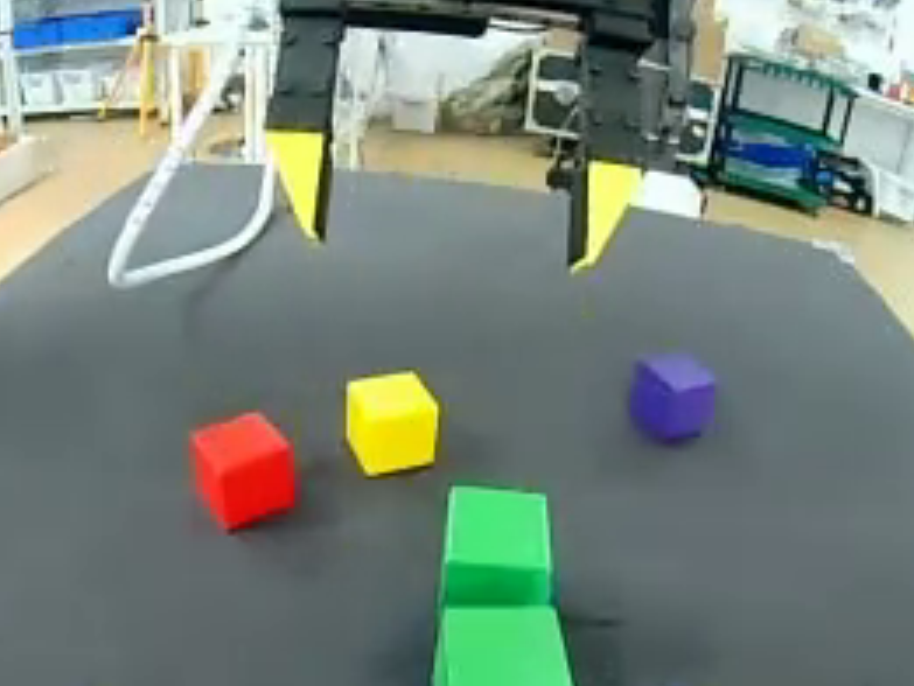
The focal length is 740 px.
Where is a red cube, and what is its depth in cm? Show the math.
Pixel: (239, 460)
Opposite edges: (229, 420), (261, 516)
Size in the image = sqrt((261 - 229)**2 + (516 - 420)**2) = 101 px
Physical size ~ 4.0 cm
Depth = focal length * physical size / size in the image = 740 * 4.0 / 101 = 29.3 cm
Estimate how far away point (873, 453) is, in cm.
35.5
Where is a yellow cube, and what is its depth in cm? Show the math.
Pixel: (386, 407)
Opposite edges: (392, 376), (392, 470)
Size in the image = 470 - 376 = 94 px
Physical size ~ 4.0 cm
Depth = focal length * physical size / size in the image = 740 * 4.0 / 94 = 31.5 cm
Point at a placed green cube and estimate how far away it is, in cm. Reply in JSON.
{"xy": [499, 673], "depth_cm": 16.9}
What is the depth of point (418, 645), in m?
0.25
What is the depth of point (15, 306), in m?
0.42
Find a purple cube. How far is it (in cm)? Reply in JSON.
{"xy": [677, 393], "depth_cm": 33.5}
